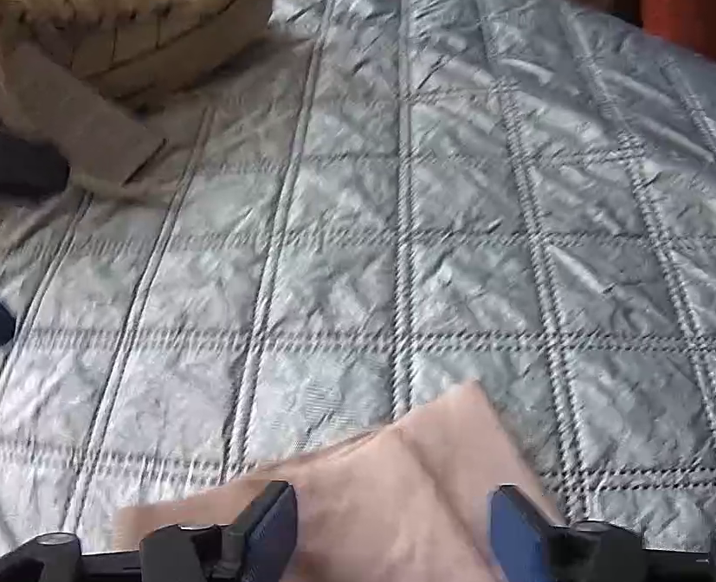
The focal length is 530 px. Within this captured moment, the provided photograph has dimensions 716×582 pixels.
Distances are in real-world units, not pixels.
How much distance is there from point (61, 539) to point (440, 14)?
29.8cm

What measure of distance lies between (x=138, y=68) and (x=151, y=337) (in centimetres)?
16.2

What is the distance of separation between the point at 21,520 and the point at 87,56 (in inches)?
8.48

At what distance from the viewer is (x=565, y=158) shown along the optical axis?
19.6 cm

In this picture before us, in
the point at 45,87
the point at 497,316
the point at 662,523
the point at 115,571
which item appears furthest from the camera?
the point at 45,87

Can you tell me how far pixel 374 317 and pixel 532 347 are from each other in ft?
0.14

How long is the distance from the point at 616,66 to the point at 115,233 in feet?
0.76

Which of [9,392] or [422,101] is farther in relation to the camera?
[422,101]

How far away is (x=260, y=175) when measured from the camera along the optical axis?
0.681 ft

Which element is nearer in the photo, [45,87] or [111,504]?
[111,504]

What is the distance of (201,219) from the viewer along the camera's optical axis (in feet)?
0.64

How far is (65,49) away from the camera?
24.2 centimetres

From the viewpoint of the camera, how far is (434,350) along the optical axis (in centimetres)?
15.1

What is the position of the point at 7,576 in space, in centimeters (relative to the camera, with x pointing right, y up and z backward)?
(-5.7, -4.4, -7.0)

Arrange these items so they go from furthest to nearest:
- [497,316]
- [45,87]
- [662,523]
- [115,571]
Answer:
[45,87], [497,316], [662,523], [115,571]

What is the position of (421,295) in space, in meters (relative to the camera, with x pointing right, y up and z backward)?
(0.018, -0.001, -0.163)

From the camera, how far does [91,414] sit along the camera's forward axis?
5.88 inches

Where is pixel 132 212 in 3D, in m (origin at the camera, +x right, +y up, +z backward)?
(-0.086, 0.030, -0.205)

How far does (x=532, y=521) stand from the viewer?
94 millimetres

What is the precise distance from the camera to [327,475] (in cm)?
13.2

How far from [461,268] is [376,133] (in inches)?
3.02

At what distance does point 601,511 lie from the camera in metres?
0.12

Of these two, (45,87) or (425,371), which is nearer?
(425,371)
